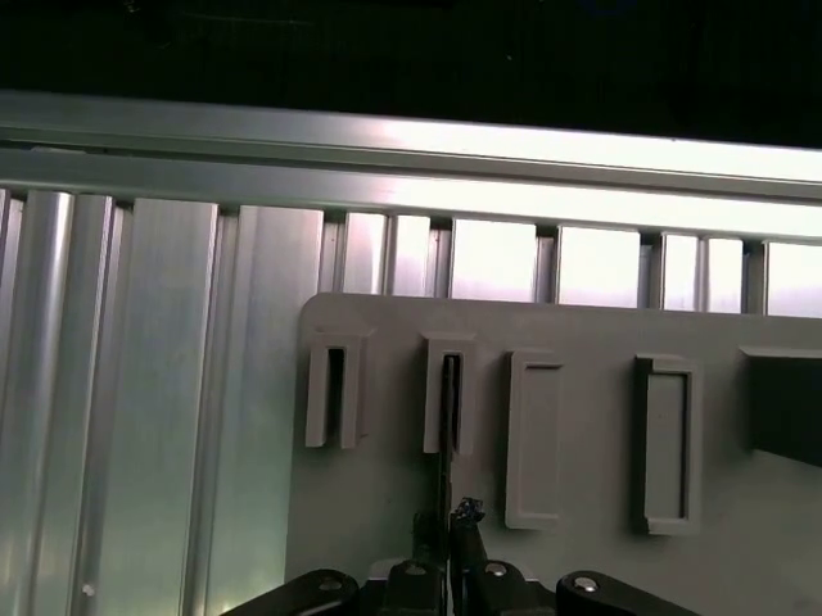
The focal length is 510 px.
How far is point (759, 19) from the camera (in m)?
1.013
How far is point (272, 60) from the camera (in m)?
0.974
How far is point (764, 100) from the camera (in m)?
0.995
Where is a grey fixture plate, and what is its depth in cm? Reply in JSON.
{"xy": [618, 465], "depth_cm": 17.9}
